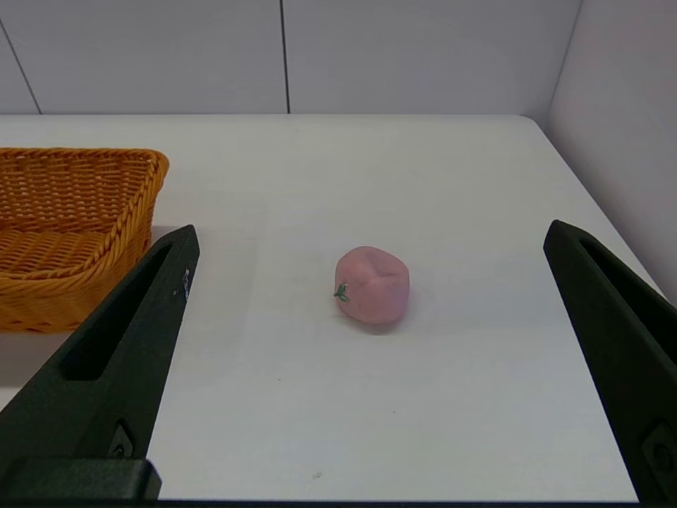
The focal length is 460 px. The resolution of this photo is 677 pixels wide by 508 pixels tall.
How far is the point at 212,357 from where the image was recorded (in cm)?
31.2

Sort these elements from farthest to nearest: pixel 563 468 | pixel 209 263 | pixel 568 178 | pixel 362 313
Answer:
pixel 568 178, pixel 209 263, pixel 362 313, pixel 563 468

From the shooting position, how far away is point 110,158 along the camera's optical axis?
15.84 inches

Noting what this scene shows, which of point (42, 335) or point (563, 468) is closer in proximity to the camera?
point (563, 468)

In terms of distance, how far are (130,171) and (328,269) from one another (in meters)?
0.201

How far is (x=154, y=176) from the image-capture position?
1.226ft

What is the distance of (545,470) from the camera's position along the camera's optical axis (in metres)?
0.251

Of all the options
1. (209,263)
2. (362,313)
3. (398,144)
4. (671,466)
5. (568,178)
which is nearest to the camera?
(671,466)

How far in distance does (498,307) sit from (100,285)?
28.7cm

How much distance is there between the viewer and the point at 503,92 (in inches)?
25.15

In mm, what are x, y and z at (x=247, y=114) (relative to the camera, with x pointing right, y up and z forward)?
(-133, 204, 664)

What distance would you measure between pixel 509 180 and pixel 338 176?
19.0cm

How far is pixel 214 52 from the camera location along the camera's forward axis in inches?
24.08

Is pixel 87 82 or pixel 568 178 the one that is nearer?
pixel 568 178

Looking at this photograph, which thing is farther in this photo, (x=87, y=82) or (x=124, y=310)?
(x=87, y=82)

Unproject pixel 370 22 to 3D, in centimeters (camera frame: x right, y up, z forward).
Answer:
(4.1, 29.7, 58.5)

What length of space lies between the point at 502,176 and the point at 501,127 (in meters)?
0.144

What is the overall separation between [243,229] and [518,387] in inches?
10.70

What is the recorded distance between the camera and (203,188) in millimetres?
497

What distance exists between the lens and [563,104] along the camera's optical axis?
0.614 m

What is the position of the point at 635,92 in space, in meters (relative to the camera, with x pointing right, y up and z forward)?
(0.298, 0.162, 0.461)

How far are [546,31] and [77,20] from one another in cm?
61.0

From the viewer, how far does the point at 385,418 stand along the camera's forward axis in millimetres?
276
